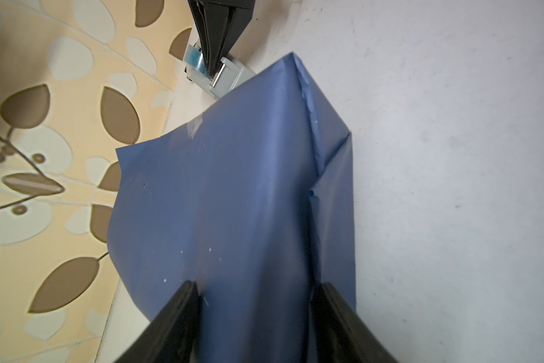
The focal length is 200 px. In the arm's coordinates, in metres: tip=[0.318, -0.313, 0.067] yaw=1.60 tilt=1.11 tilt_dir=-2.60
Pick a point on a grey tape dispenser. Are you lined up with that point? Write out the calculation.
Grey tape dispenser: pixel (227, 77)
Spot straight below the gripper: (258, 297)
Error right in the picture ≈ -0.062 m
Error up in the picture ≈ 0.201 m
Picture right, in the arm's axes = (cos(yaw), sin(yaw)) = (cos(1.60), sin(1.60)) = (-0.029, 1.000)
Picture up, in the arm's axes = (-sin(yaw), cos(yaw)) = (-1.000, -0.029)
Move = error right × picture right + error up × picture up = -0.062 × (-0.029, 1.000) + 0.201 × (-1.000, -0.029) = (-0.199, -0.068) m
Target = tip + move = (0.318, -0.313) + (-0.199, -0.068) = (0.119, -0.381) m
Distance to move = √((-0.199)² + (-0.068)²) = 0.210 m
Lined up (within 0.02 m)? 0.210 ≥ 0.02, so no
